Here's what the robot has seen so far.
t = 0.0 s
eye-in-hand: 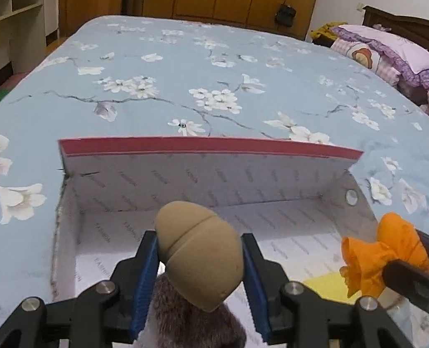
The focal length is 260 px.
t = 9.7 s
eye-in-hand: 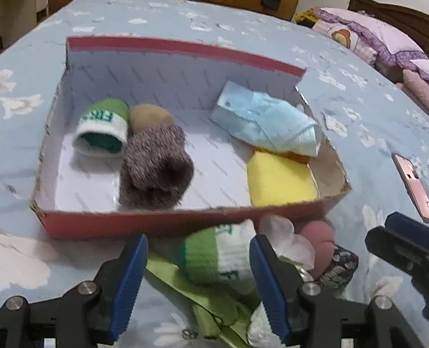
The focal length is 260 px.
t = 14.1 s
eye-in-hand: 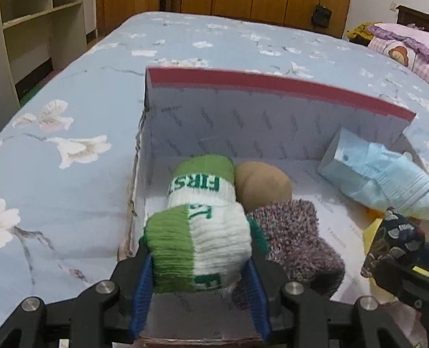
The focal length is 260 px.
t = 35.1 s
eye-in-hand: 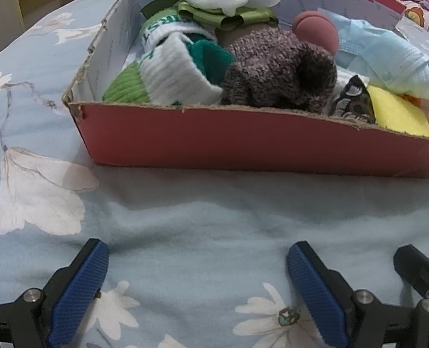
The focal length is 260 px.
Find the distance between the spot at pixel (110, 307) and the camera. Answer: 8.9 centimeters
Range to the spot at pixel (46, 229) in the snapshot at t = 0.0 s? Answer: 19.3 centimeters
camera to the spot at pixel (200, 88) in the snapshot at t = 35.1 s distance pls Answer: 10.0 centimeters
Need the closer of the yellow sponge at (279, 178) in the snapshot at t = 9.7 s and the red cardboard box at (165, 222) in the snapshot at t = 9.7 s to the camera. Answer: The red cardboard box
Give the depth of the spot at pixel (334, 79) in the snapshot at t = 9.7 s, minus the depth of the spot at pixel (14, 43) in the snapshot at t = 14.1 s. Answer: -45.2 centimeters
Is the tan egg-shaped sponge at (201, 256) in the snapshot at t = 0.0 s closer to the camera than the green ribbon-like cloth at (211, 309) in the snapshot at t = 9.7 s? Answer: Yes
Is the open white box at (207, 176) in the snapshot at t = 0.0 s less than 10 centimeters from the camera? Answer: No
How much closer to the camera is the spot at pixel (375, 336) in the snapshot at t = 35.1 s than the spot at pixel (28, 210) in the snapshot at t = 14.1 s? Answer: 11.8 centimeters
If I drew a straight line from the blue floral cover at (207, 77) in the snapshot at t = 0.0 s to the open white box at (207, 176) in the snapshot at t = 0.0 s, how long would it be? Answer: 36.4 centimeters
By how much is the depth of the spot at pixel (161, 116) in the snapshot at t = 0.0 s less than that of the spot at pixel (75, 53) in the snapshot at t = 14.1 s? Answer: 133.9 centimeters
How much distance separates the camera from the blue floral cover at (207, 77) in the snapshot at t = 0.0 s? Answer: 51.7 centimeters
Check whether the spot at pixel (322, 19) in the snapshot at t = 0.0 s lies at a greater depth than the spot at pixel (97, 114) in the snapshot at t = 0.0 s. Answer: Yes
